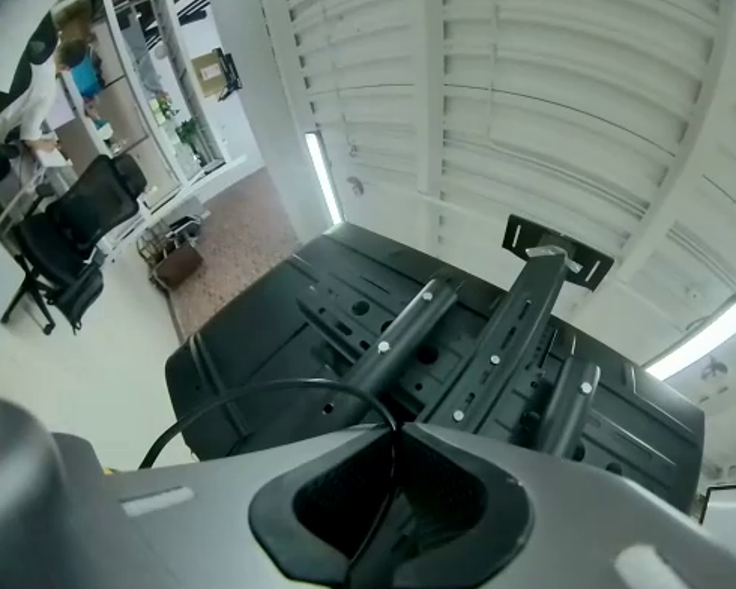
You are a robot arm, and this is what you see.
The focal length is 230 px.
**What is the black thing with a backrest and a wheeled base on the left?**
An office chair

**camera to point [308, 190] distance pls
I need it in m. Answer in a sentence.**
It's about 3.16 m away.

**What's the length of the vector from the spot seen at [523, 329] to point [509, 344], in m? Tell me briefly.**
0.04 m or so.

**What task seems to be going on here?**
No clear task is visible; the gripper isn't holding anything in view.

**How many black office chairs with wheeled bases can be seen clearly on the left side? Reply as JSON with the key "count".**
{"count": 1}

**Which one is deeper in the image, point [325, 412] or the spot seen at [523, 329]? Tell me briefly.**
the spot seen at [523, 329]

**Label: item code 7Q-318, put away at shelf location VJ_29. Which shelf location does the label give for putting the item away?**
VJ_29

